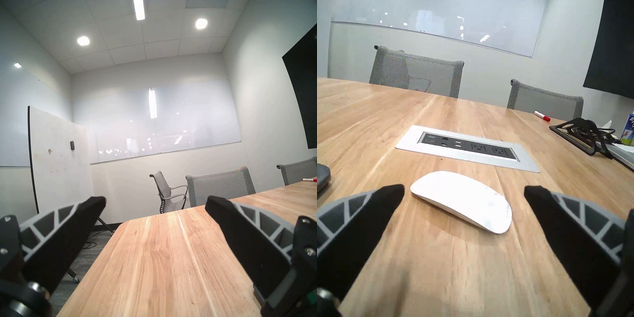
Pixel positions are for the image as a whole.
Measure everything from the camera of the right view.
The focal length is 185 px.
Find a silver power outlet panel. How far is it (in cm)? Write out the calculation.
Pixel: (467, 147)
Edges: (403, 136), (532, 159)
Size in pixels = sqrt((532 - 403)^2 + (159 - 136)^2) = 131 px
Real size: about 25.2 cm
Depth = focal length * real size / size in pixels = 185 * 25.2 / 131 = 35.6 cm
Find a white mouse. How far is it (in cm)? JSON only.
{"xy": [461, 201], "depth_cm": 18.0}
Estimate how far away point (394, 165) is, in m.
0.24
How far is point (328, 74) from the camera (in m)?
2.46
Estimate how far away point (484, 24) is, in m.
2.30
